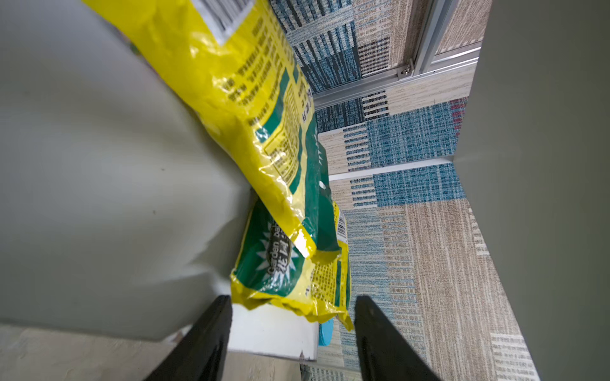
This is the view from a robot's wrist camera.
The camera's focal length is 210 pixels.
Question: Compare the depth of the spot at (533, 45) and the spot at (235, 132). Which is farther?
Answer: the spot at (533, 45)

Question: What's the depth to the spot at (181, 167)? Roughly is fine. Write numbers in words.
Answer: eighty-seven millimetres

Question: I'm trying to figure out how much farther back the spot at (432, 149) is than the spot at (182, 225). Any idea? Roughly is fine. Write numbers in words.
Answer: four hundred forty-six millimetres

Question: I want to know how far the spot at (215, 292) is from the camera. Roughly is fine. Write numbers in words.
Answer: ninety-seven millimetres

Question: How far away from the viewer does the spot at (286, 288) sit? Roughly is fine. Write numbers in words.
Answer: one hundred twenty-three millimetres

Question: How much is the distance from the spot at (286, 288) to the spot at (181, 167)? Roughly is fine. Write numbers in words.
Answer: eighty-three millimetres

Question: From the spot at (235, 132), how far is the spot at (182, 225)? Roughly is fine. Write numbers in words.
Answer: forty millimetres

